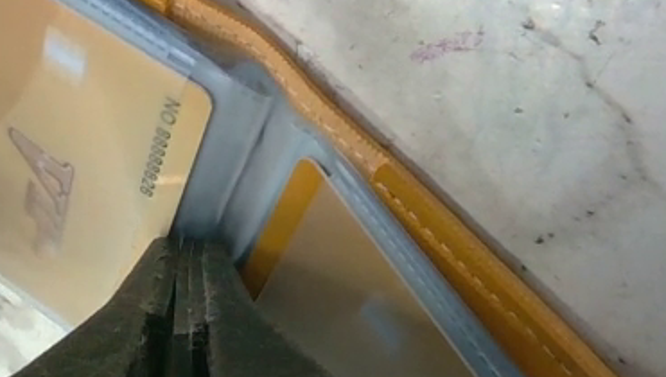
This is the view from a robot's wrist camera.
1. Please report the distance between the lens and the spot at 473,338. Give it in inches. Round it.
It's about 4 inches away.
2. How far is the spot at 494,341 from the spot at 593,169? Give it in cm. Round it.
3 centimetres
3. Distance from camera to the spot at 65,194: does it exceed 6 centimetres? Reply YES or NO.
YES.
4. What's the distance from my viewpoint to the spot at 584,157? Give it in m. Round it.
0.10 metres.
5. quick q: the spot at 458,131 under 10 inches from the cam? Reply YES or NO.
YES.
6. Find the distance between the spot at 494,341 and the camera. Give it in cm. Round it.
That's 11 centimetres.
